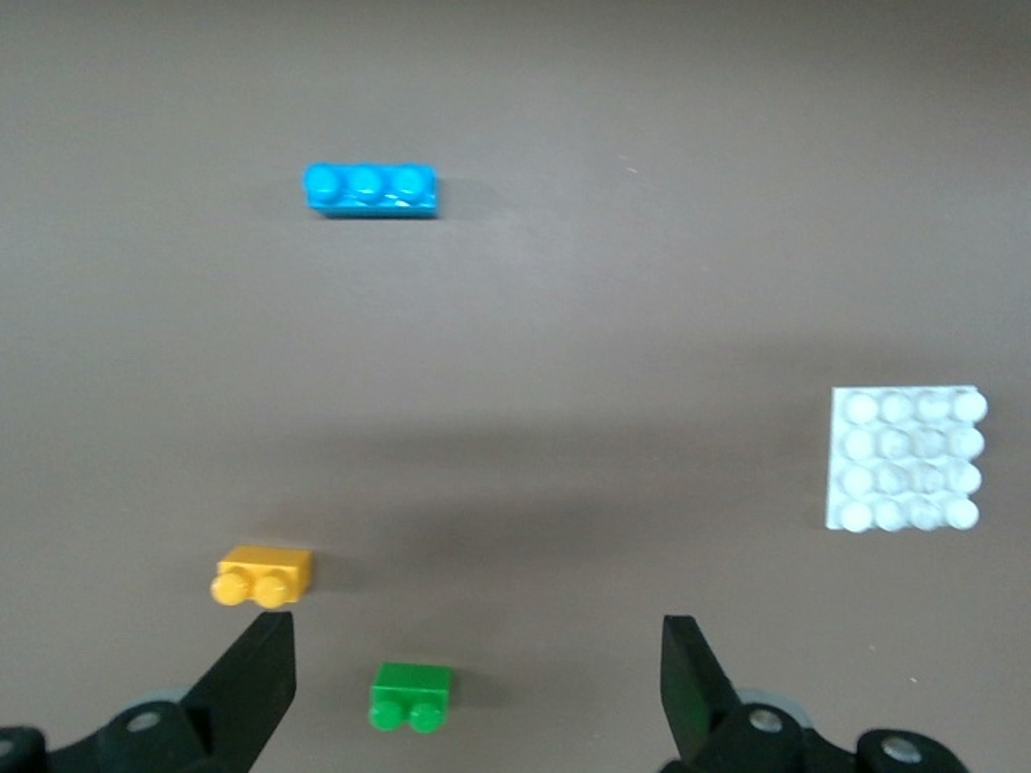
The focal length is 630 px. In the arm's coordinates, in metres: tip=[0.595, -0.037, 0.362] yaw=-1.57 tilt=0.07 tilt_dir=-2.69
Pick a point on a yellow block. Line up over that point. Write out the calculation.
Yellow block: pixel (269, 575)
Going straight down, the gripper lands at: (496, 402)
Gap right in the image ≈ -0.185 m
Gap up in the image ≈ -0.130 m
Image right, in the arm's axes = (cos(yaw), sin(yaw)) = (cos(-1.57), sin(-1.57)) = (0.001, -1.000)
Image up, in the arm's axes = (-sin(yaw), cos(yaw)) = (1.000, 0.001)
Move = gap right × image right + gap up × image up = -0.185 × (0.001, -1.000) + (-0.130) × (1.000, 0.001) = (-0.130, 0.185) m
Target = tip + move = (0.595, -0.037) + (-0.130, 0.185) = (0.465, 0.148) m
Length of the move = √((-0.130)² + 0.185²) = 0.226 m
Lined up before the move (within 0.02 m)? 0.226 ≥ 0.02, so no
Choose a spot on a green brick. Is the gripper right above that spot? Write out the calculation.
Green brick: pixel (409, 693)
Going straight down, the gripper lands at: (496, 402)
Gap right in the image ≈ -0.077 m
Gap up in the image ≈ -0.237 m
Image right, in the arm's axes = (cos(yaw), sin(yaw)) = (cos(-1.57), sin(-1.57)) = (0.001, -1.000)
Image up, in the arm's axes = (-sin(yaw), cos(yaw)) = (1.000, 0.001)
Move = gap right × image right + gap up × image up = -0.077 × (0.001, -1.000) + (-0.237) × (1.000, 0.001) = (-0.237, 0.077) m
Target = tip + move = (0.595, -0.037) + (-0.237, 0.077) = (0.358, 0.040) m
Length of the move = √((-0.237)² + 0.077²) = 0.249 m
Lined up (within 0.02 m)? 0.249 ≥ 0.02, so no
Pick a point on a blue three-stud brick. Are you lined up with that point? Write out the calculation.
Blue three-stud brick: pixel (342, 189)
Going straight down, the gripper lands at: (496, 402)
Gap right in the image ≈ -0.110 m
Gap up in the image ≈ 0.170 m
Image right, in the arm's axes = (cos(yaw), sin(yaw)) = (cos(-1.57), sin(-1.57)) = (0.001, -1.000)
Image up, in the arm's axes = (-sin(yaw), cos(yaw)) = (1.000, 0.001)
Move = gap right × image right + gap up × image up = -0.110 × (0.001, -1.000) + 0.170 × (1.000, 0.001) = (0.170, 0.110) m
Target = tip + move = (0.595, -0.037) + (0.170, 0.110) = (0.765, 0.073) m
Length of the move = √(0.170² + 0.110²) = 0.202 m
Lined up (within 0.02 m)? 0.202 ≥ 0.02, so no
